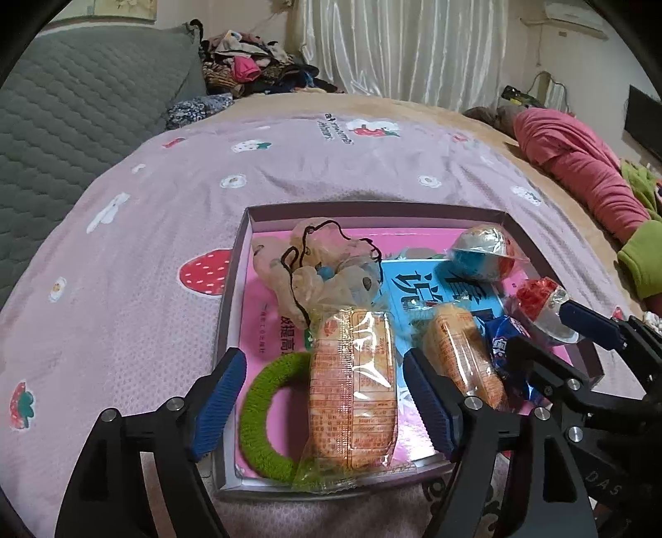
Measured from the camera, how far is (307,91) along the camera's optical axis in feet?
4.211

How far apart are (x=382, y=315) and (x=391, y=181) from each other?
9.66 inches

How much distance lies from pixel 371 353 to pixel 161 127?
104.7cm

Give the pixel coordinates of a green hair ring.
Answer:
[257,414]

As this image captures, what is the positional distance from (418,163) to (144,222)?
41.4 cm

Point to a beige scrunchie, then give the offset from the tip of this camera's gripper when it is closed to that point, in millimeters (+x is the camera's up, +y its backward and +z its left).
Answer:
[319,265], offset (47, -38, 5)

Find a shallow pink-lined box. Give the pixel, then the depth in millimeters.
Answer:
(236,265), 189 millimeters

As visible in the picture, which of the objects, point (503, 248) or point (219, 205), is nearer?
point (503, 248)

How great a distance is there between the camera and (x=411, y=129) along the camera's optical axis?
54.6 cm

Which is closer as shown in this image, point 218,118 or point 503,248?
point 503,248

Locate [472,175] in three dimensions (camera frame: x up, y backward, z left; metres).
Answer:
(0.182, -0.353, -0.244)

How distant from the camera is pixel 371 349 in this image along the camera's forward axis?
115 mm

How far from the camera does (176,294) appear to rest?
191 mm

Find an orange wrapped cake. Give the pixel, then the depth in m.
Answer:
(352, 389), 0.104 m

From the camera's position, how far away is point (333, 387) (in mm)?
105

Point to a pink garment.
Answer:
(579, 166)

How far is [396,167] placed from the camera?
348 mm

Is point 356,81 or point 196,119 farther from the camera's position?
point 356,81

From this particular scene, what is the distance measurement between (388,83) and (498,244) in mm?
2375

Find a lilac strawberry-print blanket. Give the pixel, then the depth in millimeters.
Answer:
(166, 232), 239 millimeters

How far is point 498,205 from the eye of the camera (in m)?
0.302

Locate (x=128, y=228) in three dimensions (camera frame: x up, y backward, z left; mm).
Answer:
(70, -244, 250)

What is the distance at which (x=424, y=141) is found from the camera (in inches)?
18.52
